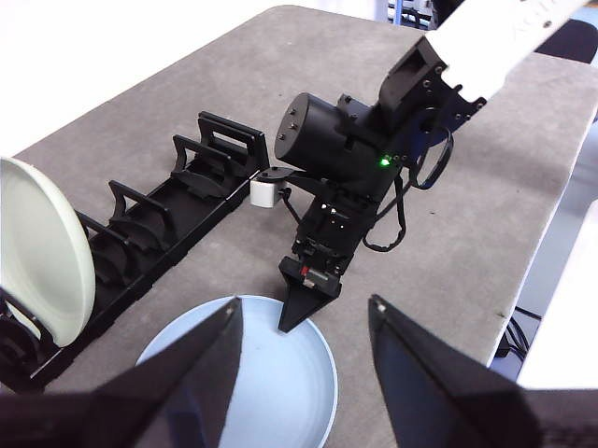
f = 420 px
What is the true 3D distance from the spot at pixel <449, 259> to the spot at pixel <302, 81>?

Approximately 19.0 inches

I need the depth offset of the spot at pixel <302, 81> relative to the spot at pixel <523, 269>, please.

Approximately 13.0 inches

delta depth the spot at pixel <468, 239> vs the spot at pixel <451, 349>?

Approximately 17.0 inches

How far is the spot at pixel <326, 297> from where the picture was taken?

Approximately 16.5 inches

What's the z-distance of the spot at pixel <449, 259> from the camera?

Approximately 19.9 inches

I want to know how far the spot at pixel <559, 82> is from the camera.

Approximately 29.8 inches

